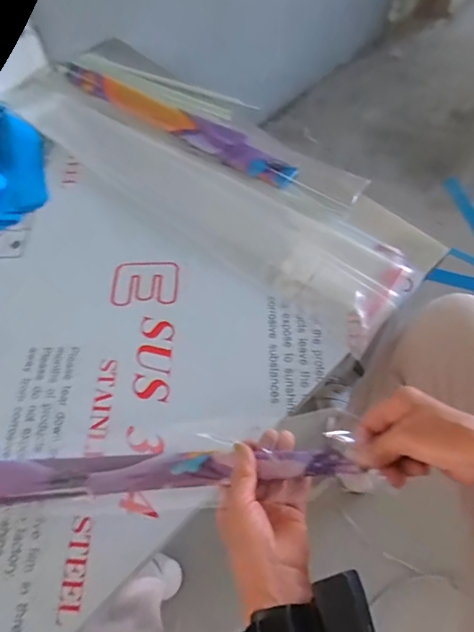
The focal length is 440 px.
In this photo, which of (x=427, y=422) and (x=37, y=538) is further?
(x=37, y=538)

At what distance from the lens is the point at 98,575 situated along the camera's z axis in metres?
0.448

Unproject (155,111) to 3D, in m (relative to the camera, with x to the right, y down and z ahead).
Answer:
(-0.141, -0.351, 0.754)

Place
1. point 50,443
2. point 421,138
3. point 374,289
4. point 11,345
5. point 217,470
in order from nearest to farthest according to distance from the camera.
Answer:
point 217,470
point 50,443
point 374,289
point 11,345
point 421,138

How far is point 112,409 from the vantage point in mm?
528

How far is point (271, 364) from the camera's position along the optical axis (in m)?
0.542

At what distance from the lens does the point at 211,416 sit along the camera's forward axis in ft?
1.687

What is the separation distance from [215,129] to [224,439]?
0.503 m

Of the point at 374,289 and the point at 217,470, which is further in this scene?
the point at 374,289

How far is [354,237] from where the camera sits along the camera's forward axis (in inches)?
23.92

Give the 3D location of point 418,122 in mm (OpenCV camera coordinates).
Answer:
(540, -574, 1301)

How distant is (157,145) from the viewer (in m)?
0.725

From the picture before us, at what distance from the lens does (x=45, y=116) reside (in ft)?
2.593

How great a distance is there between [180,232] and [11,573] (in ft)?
1.486

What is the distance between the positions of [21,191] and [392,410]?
639mm

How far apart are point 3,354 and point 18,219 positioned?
8.30 inches

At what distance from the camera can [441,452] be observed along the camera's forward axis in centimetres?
35.2

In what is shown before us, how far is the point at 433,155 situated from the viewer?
1.285 metres

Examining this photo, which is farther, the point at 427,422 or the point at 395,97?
the point at 395,97

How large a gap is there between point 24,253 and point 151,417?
33.6 cm

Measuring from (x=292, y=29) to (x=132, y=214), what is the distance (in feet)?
3.655

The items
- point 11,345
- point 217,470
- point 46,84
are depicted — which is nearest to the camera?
point 217,470

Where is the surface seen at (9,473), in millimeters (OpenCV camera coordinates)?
(-244, 169, 471)
